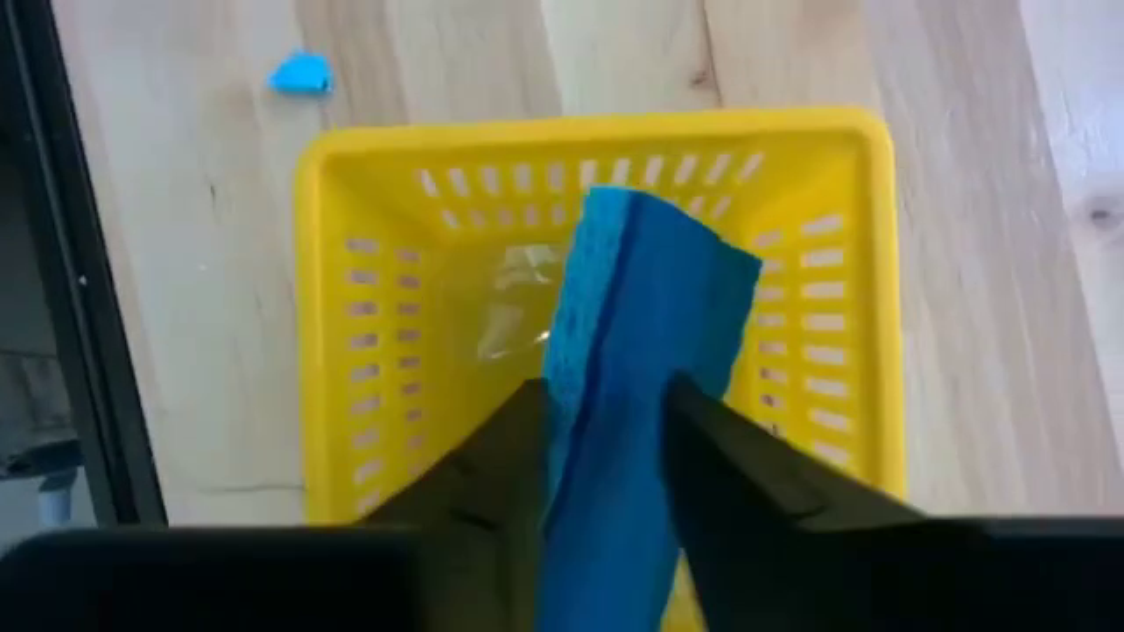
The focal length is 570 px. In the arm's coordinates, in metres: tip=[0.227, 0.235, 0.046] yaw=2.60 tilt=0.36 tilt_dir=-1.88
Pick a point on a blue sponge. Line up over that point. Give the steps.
Blue sponge: at (619, 371)
Spot straight below the gripper: (615, 408)
Gap right in the image ~ 0.001 m
Gap up in the image ~ 0.009 m
Image right, in the arm's axes = (cos(yaw), sin(yaw)) = (cos(2.60), sin(2.60)) = (-0.857, 0.516)
Image up, in the arm's axes = (-sin(yaw), cos(yaw)) = (-0.516, -0.857)
Move = gap right * image right + gap up * image up = 0.001 * (-0.857, 0.516) + 0.009 * (-0.516, -0.857) = (-0.006, -0.007) m
Target = tip + move = (0.227, 0.235) + (-0.006, -0.007) = (0.221, 0.228) m
Distance to move = sqrt((-0.006)**2 + (-0.007)**2) = 0.009 m
Lined up to begin with (within 0.02 m)? 0.009 < 0.02, so yes
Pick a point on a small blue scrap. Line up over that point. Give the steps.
Small blue scrap: at (301, 76)
Spot straight below the gripper: (615, 408)
Gap right in the image ~ -0.092 m
Gap up in the image ~ 0.087 m
Image right, in the arm's axes = (cos(yaw), sin(yaw)) = (cos(2.60), sin(2.60)) = (-0.857, 0.516)
Image up, in the arm's axes = (-sin(yaw), cos(yaw)) = (-0.516, -0.857)
Move = gap right * image right + gap up * image up = -0.092 * (-0.857, 0.516) + 0.087 * (-0.516, -0.857) = (0.034, -0.122) m
Target = tip + move = (0.227, 0.235) + (0.034, -0.122) = (0.261, 0.113) m
Distance to move = sqrt(0.034**2 + (-0.122)**2) = 0.127 m
Lined up to begin with (within 0.02 m)? 0.127 >= 0.02, so no
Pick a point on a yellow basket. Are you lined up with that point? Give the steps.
Yellow basket: at (360, 353)
Spot straight below the gripper: (615, 408)
Gap right in the image ~ -0.058 m
Gap up in the image ~ 0.009 m
Image right, in the arm's axes = (cos(yaw), sin(yaw)) = (cos(2.60), sin(2.60)) = (-0.857, 0.516)
Image up, in the arm's axes = (-sin(yaw), cos(yaw)) = (-0.516, -0.857)
Move = gap right * image right + gap up * image up = -0.058 * (-0.857, 0.516) + 0.009 * (-0.516, -0.857) = (0.045, -0.038) m
Target = tip + move = (0.227, 0.235) + (0.045, -0.038) = (0.272, 0.197) m
Distance to move = sqrt(0.045**2 + (-0.038)**2) = 0.059 m
Lined up (within 0.02 m)? 0.059 >= 0.02, so no
